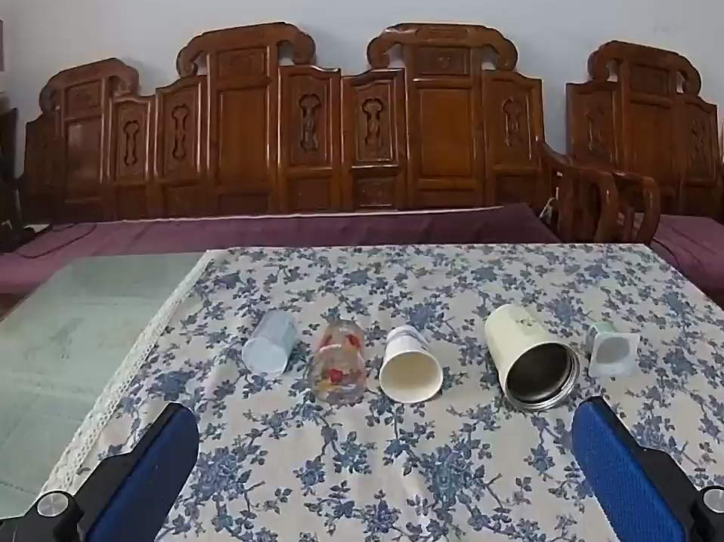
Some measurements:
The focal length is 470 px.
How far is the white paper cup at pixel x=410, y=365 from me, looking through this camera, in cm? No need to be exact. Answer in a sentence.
Measured from the camera, the white paper cup at pixel x=410, y=365 is 52cm away.
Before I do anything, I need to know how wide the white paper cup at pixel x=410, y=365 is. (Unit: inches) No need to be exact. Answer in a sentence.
Edge to edge, the white paper cup at pixel x=410, y=365 spans 3in.
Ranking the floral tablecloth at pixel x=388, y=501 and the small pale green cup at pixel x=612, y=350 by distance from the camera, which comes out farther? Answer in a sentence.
Between the floral tablecloth at pixel x=388, y=501 and the small pale green cup at pixel x=612, y=350, the object deeper in the scene is the small pale green cup.
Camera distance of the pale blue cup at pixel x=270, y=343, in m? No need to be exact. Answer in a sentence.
Seen from the camera, the pale blue cup at pixel x=270, y=343 lies at a depth of 0.56m.
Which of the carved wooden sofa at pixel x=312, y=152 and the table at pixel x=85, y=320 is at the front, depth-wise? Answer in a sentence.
Looking at the carved wooden sofa at pixel x=312, y=152 and the table at pixel x=85, y=320, the camera sits closer to the table.
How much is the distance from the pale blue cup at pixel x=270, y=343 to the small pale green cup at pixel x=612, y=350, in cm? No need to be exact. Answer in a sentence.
The actual distance between the pale blue cup at pixel x=270, y=343 and the small pale green cup at pixel x=612, y=350 is close to 44cm.
